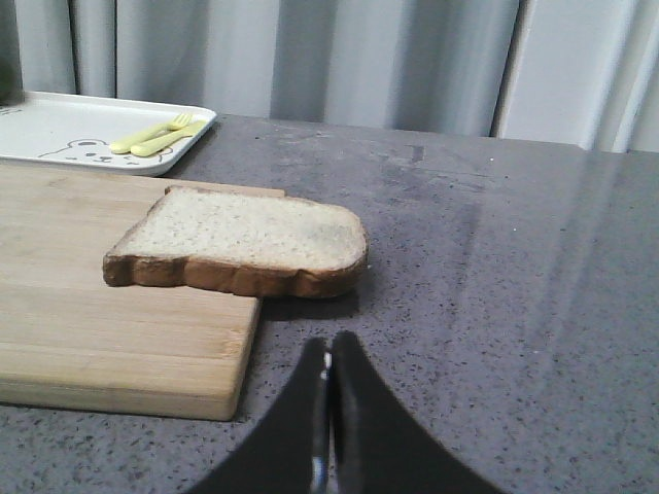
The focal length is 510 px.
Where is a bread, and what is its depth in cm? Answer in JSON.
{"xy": [252, 246], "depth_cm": 28.8}
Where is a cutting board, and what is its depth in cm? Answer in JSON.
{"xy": [88, 345], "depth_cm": 22.3}
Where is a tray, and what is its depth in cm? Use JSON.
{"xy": [63, 131], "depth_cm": 56.6}
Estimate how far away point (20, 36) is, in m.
0.715
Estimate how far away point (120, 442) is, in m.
0.199
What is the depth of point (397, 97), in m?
0.738
